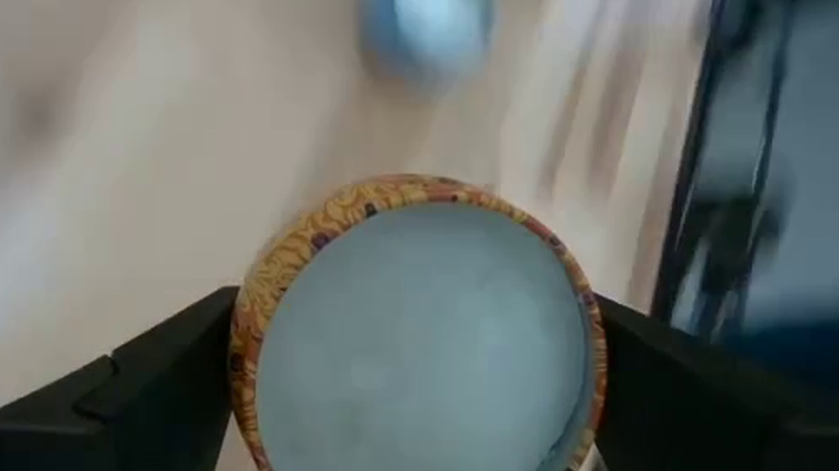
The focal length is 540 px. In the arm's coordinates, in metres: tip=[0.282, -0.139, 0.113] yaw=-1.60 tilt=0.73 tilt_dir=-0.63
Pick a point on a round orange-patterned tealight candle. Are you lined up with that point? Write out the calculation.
Round orange-patterned tealight candle: pixel (420, 354)
Where the gripper would land if it went straight down: (404, 316)
Error right in the picture ≈ -0.008 m, ignoring height (the point only appears right of the landing spot because of the viewpoint)
Error up in the picture ≈ -0.007 m
Picture right, in the arm's axes = (cos(yaw), sin(yaw)) = (cos(-1.60), sin(-1.60)) = (-0.029, -1.000)
Picture up, in the arm's axes = (-sin(yaw), cos(yaw)) = (1.000, -0.029)
Move = error right * picture right + error up * picture up = -0.008 * (-0.029, -1.000) + (-0.007) * (1.000, -0.029) = (-0.007, 0.008) m
Goal = tip + move = (0.282, -0.139) + (-0.007, 0.008) = (0.275, -0.131) m
Distance to move = sqrt((-0.007)^2 + 0.008^2) = 0.011 m
Lined up (within 0.02 m)? 0.011 < 0.02, so yes
